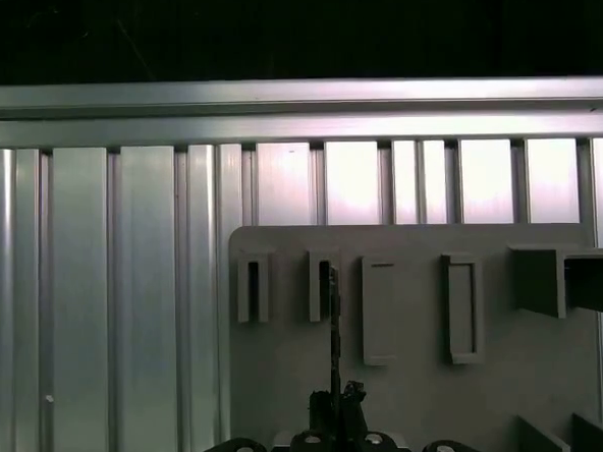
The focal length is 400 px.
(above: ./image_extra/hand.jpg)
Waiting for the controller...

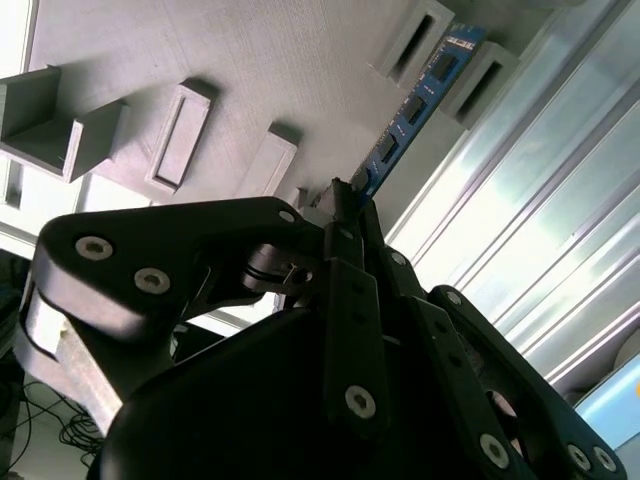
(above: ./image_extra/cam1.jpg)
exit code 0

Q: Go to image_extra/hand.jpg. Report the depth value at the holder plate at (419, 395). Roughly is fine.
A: Approx. 22 cm.
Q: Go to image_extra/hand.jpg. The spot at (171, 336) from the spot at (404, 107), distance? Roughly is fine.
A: Approx. 19 cm.
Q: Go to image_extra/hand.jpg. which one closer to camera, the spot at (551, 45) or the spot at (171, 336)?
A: The spot at (171, 336).
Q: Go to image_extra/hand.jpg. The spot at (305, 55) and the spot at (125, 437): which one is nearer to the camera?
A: The spot at (125, 437).
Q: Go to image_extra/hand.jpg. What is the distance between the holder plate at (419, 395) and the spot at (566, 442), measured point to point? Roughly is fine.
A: Approx. 9 cm.
